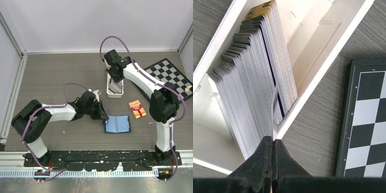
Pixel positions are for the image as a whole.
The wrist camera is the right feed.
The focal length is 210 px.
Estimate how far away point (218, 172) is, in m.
0.275
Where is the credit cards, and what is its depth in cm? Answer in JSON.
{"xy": [256, 81], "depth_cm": 18.2}
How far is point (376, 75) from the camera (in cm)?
25.8
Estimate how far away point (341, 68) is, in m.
0.264
